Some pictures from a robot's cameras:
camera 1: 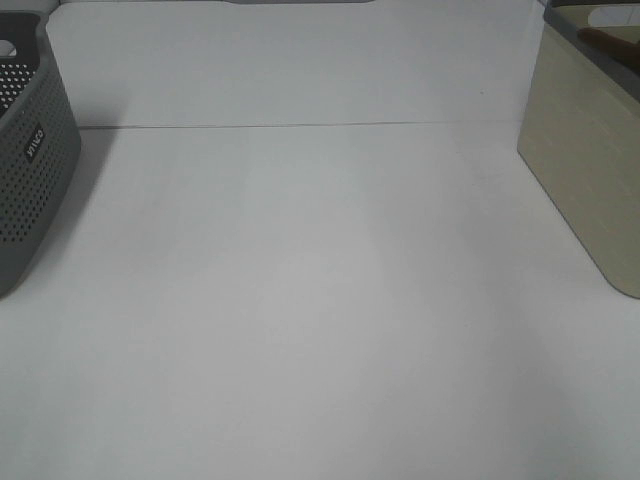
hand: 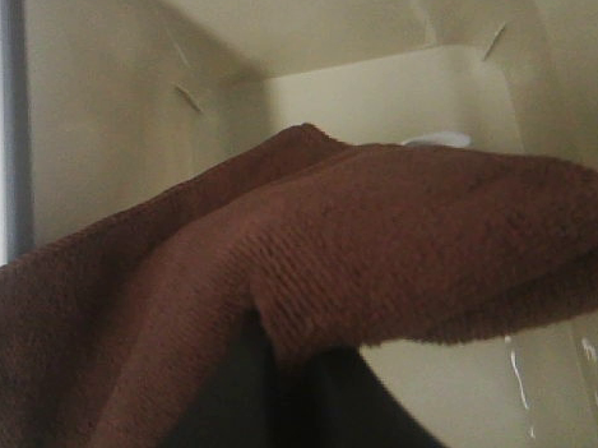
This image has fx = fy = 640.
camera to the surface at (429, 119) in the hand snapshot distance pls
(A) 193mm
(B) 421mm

(B) 421mm

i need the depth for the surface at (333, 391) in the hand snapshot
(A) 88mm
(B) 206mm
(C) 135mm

(A) 88mm

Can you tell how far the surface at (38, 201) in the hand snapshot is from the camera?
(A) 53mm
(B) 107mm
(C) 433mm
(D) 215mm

(D) 215mm

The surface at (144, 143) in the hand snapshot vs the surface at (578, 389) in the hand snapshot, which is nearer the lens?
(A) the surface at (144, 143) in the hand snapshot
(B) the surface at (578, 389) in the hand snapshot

(A) the surface at (144, 143) in the hand snapshot

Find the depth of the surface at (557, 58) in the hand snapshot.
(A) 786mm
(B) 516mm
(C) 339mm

(C) 339mm

